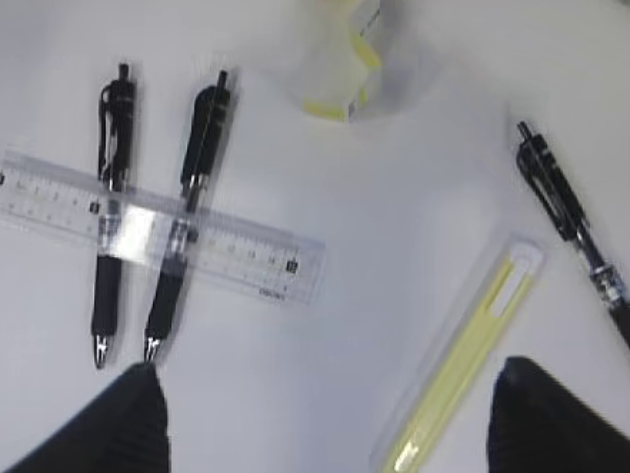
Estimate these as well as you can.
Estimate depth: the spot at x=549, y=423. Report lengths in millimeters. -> about 93 millimeters
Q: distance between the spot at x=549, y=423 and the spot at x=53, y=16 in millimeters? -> about 344 millimeters
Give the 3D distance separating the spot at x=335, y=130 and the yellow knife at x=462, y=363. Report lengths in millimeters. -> about 126 millimeters
